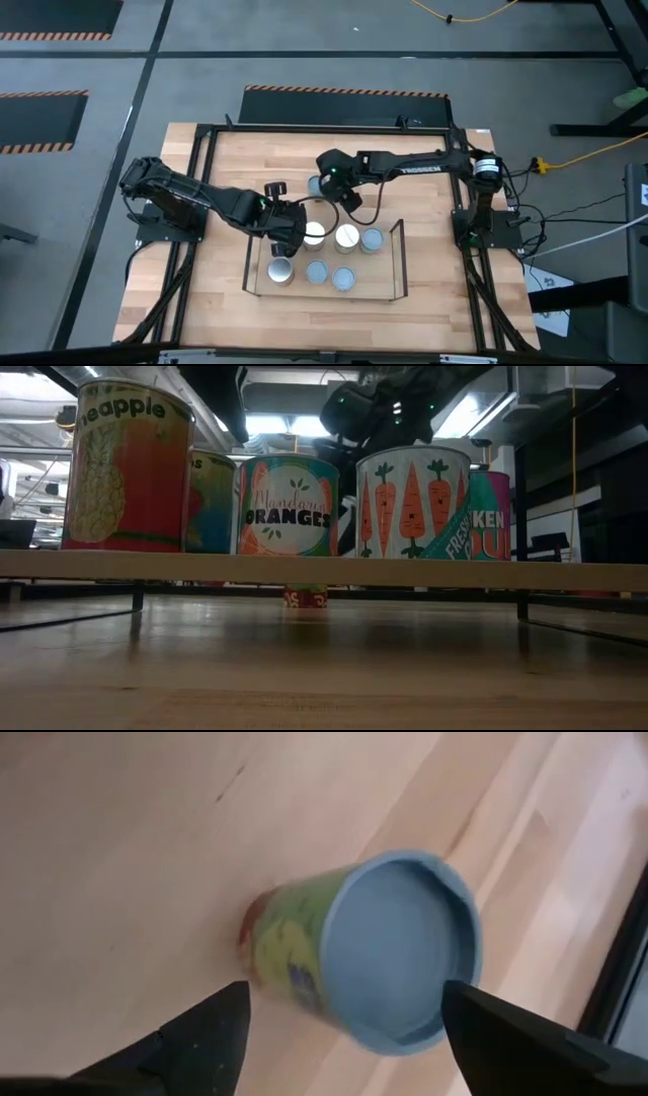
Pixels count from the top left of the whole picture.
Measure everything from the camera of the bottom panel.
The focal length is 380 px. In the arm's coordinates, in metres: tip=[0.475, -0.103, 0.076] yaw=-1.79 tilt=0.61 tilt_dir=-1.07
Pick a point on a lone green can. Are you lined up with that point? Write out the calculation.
Lone green can: at (371, 954)
Spot straight below the gripper: (341, 1003)
Offset right in the picture ≈ 0.011 m
Offset up in the picture ≈ 0.015 m
Picture right, in the arm's axes = (cos(yaw), sin(yaw)) = (cos(-1.79), sin(-1.79)) = (-0.217, -0.976)
Picture up, in the arm's axes = (-sin(yaw), cos(yaw)) = (0.976, -0.217)
Move = offset right × picture right + offset up × picture up = 0.011 × (-0.217, -0.976) + 0.015 × (0.976, -0.217) = (0.012, -0.014) m
Goal = tip + move = (0.475, -0.103) + (0.012, -0.014) = (0.487, -0.117) m
Length of the move = √(0.012² + (-0.014)²) = 0.018 m
Lined up (within 0.02 m)? 0.018 < 0.02, so yes
